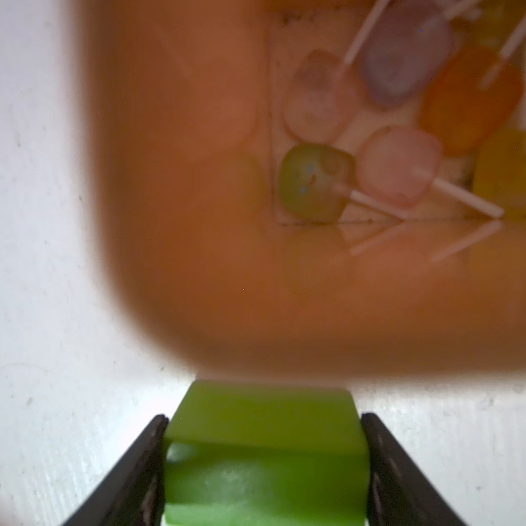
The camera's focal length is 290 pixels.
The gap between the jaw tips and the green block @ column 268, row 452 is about 0.7 inches.
